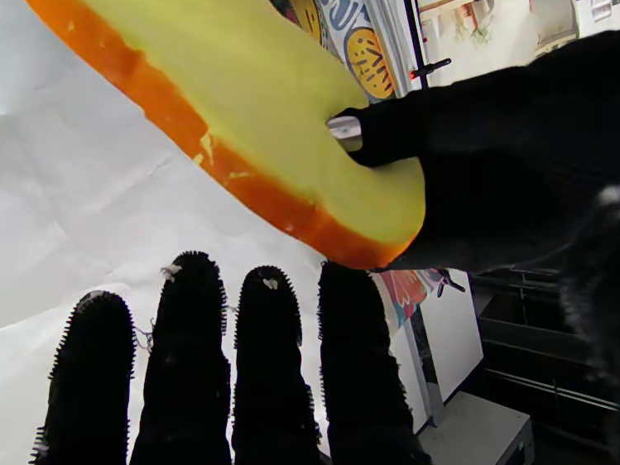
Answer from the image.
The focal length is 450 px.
What distance separates the spot at (47, 155) from the camera, in centimetres? Measured from the camera, the spot at (47, 155) is 72.3 centimeters away.
Distance of the spot at (243, 145) from the lens, in centimetres? From the viewpoint of this photo, the spot at (243, 145) is 12.2 centimeters away.
Depth reading at the spot at (532, 12), in centimetres? Looking through the camera, the spot at (532, 12) is about 310.8 centimeters away.
Is the spot at (593, 3) less than 500 centimeters from the camera? yes
Does the spot at (39, 53) lie beyond 100 centimeters of the camera? no
How far away from the viewer does the spot at (44, 376) sit, in centimetres? The spot at (44, 376) appears at a camera distance of 65.6 centimeters.
Quick one: depth of the spot at (155, 261), in centimetres? The camera is separated from the spot at (155, 261) by 77.2 centimeters.
